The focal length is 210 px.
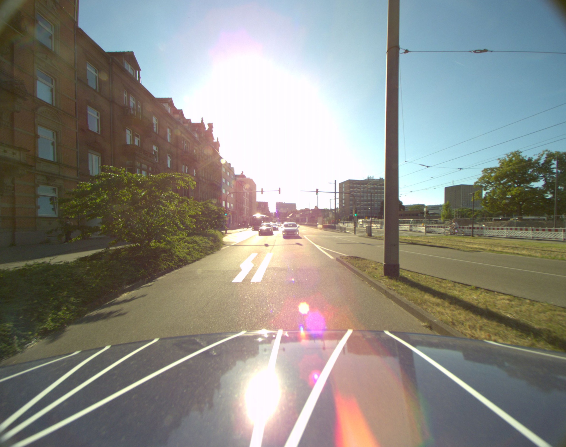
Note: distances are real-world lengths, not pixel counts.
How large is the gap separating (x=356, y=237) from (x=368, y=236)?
5.59 ft

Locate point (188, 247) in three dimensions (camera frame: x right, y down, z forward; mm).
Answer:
(-4323, 1087, 9303)

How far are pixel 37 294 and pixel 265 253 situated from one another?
327 inches

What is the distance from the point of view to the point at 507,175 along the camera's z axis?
58545 mm

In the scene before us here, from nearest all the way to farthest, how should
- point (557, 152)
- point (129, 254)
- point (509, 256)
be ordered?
point (129, 254) < point (509, 256) < point (557, 152)

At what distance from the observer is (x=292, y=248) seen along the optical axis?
1180 cm

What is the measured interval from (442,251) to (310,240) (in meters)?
7.86

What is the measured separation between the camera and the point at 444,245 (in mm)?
12853

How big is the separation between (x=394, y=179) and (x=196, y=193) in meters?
32.7

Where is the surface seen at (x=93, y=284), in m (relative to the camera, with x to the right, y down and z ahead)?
(-4.06, 1.30, 4.35)

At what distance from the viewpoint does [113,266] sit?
222 inches

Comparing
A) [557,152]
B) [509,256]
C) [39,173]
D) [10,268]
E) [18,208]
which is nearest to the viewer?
[10,268]

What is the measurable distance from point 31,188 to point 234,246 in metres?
12.5

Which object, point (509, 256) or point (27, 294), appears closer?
point (27, 294)

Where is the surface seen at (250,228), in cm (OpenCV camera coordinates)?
(-690, 113, 4249)

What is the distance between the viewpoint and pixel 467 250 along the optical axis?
1149 cm

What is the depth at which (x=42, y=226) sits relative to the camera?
12.9 meters

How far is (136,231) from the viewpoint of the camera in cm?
649

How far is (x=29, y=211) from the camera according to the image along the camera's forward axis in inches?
478

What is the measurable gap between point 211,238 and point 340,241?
29.8 feet

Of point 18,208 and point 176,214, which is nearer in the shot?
point 176,214

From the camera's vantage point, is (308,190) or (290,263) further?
(308,190)

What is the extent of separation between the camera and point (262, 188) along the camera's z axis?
26.5 metres
